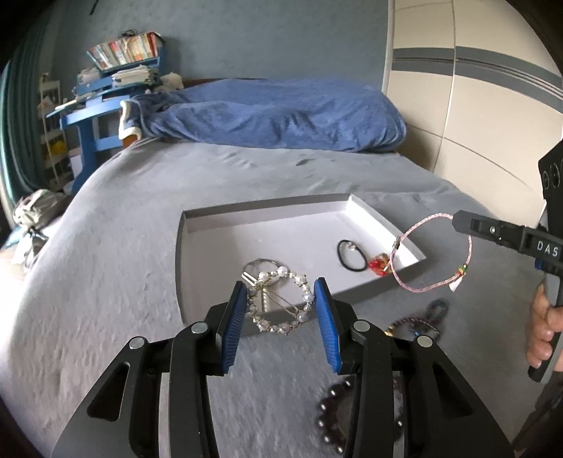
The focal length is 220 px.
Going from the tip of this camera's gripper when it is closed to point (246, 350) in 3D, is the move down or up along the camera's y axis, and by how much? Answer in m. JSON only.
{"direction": "down", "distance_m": 0.070}

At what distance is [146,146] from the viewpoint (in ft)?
2.144

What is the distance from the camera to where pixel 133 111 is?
2.162 feet

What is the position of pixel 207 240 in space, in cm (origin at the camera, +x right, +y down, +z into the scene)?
(-10.5, 1.1, 29.4)

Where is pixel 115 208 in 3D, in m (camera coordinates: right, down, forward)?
(-0.331, -0.049, 0.340)

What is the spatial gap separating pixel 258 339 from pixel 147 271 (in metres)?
0.164

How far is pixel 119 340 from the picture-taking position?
0.492 ft

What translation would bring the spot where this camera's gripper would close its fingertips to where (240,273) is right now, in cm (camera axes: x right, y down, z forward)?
(-4.7, 1.3, 11.9)

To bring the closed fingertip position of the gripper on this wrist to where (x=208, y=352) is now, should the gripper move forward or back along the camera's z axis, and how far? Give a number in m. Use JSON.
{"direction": "back", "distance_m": 0.063}

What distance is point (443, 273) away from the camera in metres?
0.267

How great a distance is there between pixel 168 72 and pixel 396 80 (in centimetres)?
194.0

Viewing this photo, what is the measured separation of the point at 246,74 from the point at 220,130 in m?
0.934

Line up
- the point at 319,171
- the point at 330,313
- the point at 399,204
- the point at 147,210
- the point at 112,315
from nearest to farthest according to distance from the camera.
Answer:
the point at 330,313
the point at 112,315
the point at 147,210
the point at 399,204
the point at 319,171

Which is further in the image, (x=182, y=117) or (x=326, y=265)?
(x=182, y=117)

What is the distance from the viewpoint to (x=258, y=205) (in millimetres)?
328

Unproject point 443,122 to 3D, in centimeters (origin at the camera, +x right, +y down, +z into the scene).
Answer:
(115.0, -78.0, 106.0)

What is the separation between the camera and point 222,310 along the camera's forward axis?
0.306ft

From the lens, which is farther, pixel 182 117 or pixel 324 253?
pixel 182 117

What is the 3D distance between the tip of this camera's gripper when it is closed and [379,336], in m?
0.072

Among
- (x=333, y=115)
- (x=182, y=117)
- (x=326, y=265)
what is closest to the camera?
(x=326, y=265)

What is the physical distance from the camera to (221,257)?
0.887ft

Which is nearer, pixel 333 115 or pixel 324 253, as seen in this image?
pixel 324 253

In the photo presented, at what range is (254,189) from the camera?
1.498 ft

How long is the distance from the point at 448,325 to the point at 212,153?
0.776 meters

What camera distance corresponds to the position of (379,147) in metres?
0.927

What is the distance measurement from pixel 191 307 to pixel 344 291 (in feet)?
0.485

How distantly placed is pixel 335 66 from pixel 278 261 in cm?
191.8
